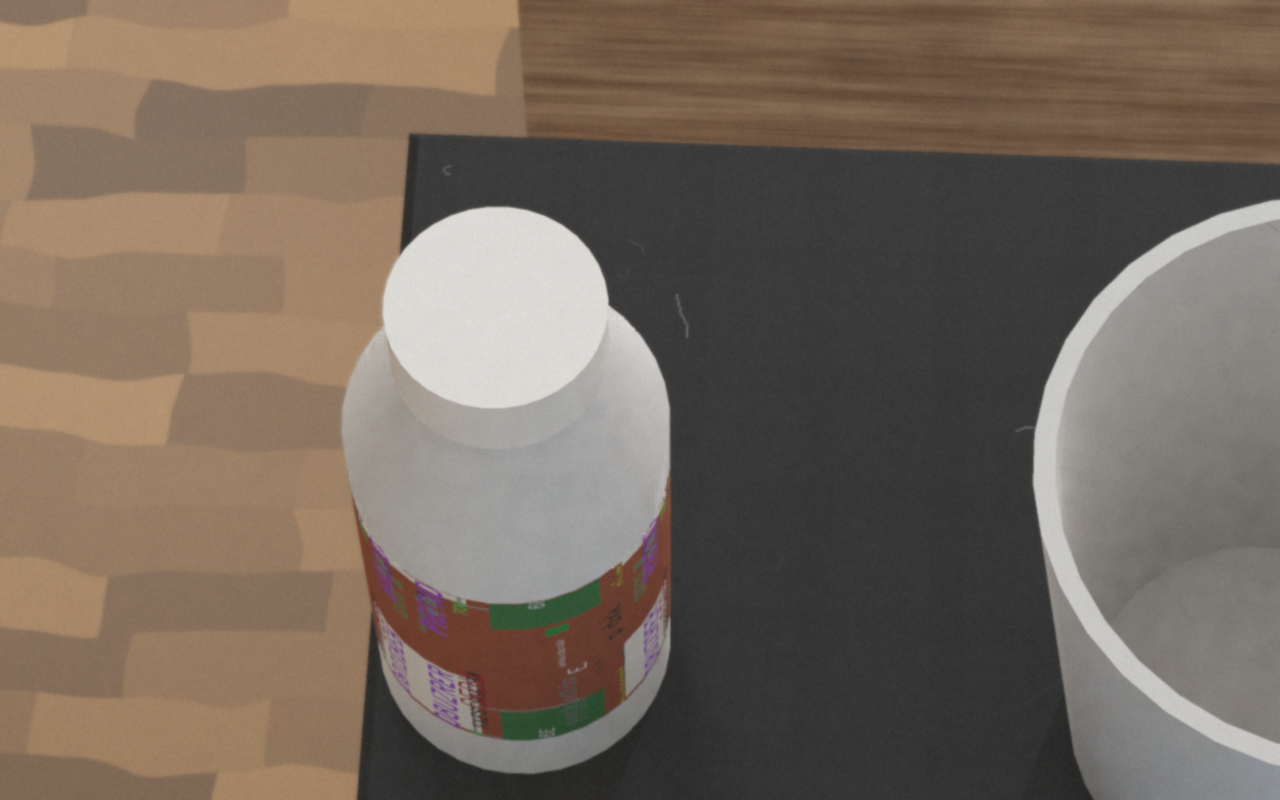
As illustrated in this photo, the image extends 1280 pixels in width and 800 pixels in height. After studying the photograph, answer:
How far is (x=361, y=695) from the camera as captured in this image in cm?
151.4

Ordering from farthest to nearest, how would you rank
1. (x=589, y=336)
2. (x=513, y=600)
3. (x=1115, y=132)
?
(x=1115, y=132) > (x=513, y=600) > (x=589, y=336)

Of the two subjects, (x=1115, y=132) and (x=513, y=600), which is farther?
(x=1115, y=132)

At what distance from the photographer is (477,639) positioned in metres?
0.580

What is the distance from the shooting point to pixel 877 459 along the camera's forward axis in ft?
2.141

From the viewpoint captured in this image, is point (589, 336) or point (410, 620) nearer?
point (589, 336)

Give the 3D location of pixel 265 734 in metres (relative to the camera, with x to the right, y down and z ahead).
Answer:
(-0.141, 0.126, 1.507)

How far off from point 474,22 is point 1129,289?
1095 millimetres

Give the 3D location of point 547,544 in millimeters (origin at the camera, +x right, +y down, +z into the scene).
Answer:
(-13, 20, 554)

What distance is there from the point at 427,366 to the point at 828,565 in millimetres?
132

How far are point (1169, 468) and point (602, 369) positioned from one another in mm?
114

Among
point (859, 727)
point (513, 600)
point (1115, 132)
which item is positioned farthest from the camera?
point (1115, 132)

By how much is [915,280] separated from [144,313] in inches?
37.33

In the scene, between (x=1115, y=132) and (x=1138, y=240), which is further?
(x=1115, y=132)

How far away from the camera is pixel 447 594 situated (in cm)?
56.8

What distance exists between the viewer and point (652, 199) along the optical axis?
0.674 meters

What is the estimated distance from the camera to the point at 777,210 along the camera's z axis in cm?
67.2

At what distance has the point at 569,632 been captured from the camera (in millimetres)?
581

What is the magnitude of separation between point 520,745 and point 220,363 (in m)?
0.969

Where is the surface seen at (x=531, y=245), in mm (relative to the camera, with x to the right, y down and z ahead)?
(-15, -21, 538)

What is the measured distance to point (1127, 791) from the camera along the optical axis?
0.594 meters

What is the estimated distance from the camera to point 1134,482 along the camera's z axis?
0.608m
